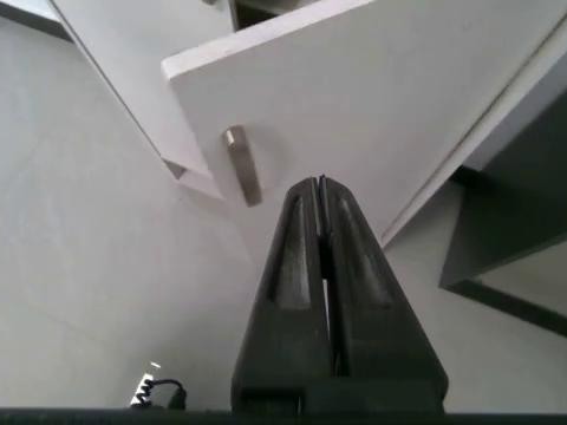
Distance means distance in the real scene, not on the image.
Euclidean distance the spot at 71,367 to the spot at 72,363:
0.011 metres.
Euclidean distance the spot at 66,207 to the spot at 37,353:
0.372 metres.
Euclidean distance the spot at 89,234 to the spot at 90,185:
0.139 metres.
